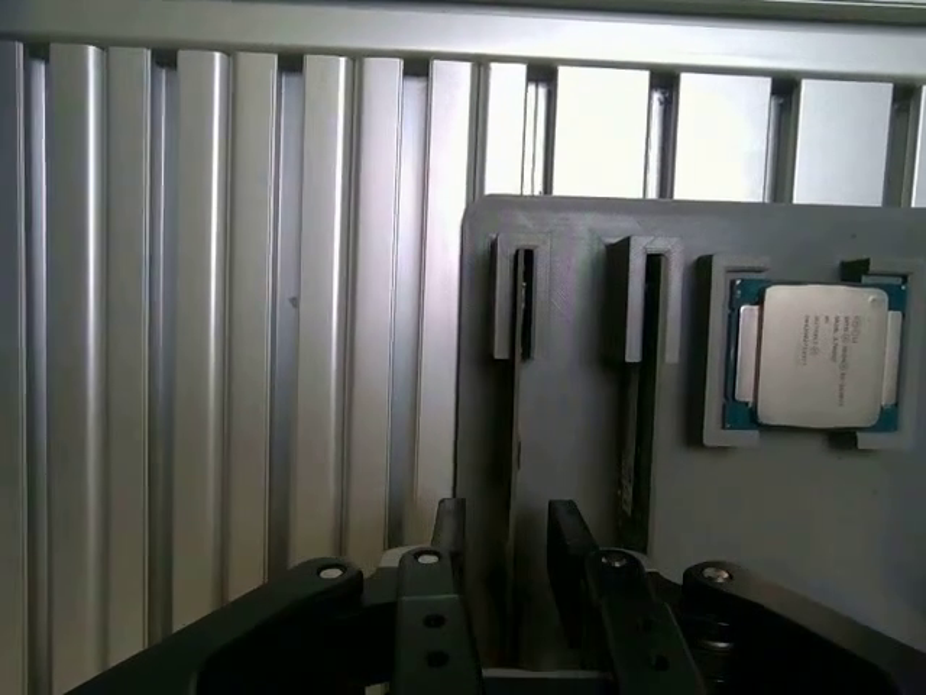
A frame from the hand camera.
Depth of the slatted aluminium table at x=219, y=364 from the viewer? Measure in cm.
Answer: 18.8
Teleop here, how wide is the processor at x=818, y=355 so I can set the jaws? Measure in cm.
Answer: 5.1
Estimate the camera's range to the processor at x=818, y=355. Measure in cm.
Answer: 16.7
